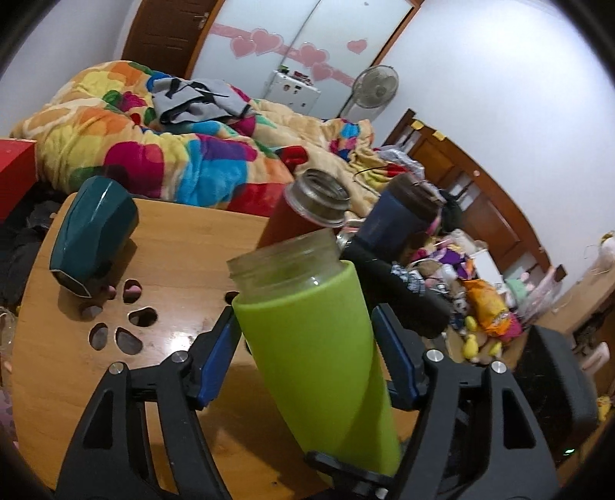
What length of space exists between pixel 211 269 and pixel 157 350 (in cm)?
10.4

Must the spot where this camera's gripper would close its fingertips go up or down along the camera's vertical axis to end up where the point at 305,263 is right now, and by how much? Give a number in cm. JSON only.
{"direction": "up", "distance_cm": 3.0}

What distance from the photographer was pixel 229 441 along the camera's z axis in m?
0.125

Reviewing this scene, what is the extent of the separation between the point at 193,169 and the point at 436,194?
16.81 inches

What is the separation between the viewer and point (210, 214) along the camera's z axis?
0.284 metres

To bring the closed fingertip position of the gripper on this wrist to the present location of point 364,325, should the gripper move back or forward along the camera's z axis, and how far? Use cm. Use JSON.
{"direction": "back", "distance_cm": 3.6}

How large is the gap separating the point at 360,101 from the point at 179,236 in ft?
5.983

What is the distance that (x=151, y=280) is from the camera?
0.608 feet

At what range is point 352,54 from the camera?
5.204 ft

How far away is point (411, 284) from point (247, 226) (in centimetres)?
22.3

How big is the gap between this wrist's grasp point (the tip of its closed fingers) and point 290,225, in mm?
75

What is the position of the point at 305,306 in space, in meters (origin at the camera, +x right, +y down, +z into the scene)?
(-0.001, 0.020, 0.082)

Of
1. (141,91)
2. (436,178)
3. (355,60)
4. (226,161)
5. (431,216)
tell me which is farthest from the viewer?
(355,60)

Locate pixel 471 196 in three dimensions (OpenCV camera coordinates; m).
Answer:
(0.926, -0.297, 1.082)

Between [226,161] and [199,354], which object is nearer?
[199,354]

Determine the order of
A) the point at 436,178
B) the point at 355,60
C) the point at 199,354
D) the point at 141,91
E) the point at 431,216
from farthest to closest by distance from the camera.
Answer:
the point at 355,60 > the point at 436,178 > the point at 141,91 > the point at 431,216 > the point at 199,354

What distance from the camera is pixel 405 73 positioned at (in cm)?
145.2

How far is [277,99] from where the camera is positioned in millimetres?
1440

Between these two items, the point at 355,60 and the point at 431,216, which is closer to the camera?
the point at 431,216

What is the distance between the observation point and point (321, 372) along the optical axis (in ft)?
0.273

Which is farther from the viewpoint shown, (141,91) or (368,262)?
(141,91)

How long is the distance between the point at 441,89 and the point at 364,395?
6.148ft

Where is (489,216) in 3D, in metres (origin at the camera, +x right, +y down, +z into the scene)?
(0.963, -0.170, 0.971)

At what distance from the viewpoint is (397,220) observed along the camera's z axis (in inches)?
11.13

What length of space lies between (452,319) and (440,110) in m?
1.350

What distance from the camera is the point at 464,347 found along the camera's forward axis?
661 millimetres

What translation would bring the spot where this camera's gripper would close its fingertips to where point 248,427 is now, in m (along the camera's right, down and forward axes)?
(-0.046, 0.103, 0.009)
